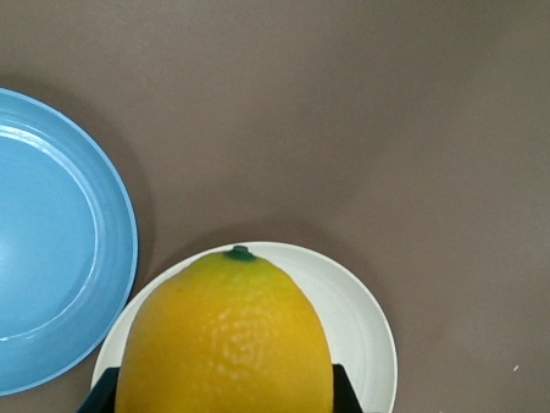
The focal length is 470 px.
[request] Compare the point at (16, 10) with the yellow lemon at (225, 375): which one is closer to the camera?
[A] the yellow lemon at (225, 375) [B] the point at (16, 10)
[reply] A
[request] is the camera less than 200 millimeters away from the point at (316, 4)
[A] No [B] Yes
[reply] A
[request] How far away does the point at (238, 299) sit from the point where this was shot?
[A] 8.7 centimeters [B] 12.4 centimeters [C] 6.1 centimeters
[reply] B
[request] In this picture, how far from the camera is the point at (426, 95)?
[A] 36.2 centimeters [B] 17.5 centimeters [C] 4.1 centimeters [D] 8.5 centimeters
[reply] A
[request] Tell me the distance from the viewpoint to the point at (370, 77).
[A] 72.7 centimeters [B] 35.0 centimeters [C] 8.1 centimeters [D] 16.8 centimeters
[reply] B
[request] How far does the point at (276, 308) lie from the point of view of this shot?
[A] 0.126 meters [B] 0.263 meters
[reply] A
